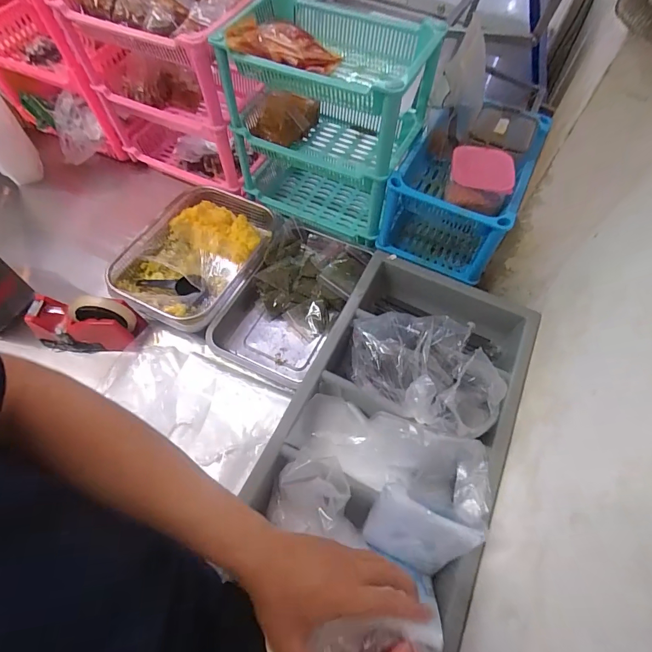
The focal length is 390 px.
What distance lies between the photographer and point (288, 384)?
2.012ft

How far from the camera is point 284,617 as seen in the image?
1.029 feet

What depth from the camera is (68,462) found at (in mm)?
288

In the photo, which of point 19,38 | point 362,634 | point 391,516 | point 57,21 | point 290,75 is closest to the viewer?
point 362,634

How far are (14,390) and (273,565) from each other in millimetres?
238

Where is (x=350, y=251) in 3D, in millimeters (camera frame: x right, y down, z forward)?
(48, -142, 746)

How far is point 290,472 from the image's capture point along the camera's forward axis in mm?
455

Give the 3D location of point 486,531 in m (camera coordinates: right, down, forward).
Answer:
(0.189, 0.242, 0.458)

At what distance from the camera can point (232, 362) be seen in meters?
0.64

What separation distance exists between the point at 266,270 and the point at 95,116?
0.51 m

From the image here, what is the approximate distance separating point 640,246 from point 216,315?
0.58 metres

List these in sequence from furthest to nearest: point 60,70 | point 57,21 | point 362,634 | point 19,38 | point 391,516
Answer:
point 19,38
point 60,70
point 57,21
point 391,516
point 362,634

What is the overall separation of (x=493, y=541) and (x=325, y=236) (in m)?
0.56

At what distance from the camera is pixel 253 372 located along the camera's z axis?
2.082 ft

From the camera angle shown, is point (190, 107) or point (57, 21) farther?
point (190, 107)

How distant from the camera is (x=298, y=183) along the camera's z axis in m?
0.90

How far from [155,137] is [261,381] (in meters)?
0.65

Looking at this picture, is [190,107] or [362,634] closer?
[362,634]

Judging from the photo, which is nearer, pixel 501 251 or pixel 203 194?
pixel 501 251

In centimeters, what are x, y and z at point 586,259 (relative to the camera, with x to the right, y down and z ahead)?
(36.0, -9.1, 53.8)

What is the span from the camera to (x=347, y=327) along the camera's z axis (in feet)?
1.99

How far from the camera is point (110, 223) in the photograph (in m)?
0.93

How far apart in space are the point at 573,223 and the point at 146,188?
88.1cm
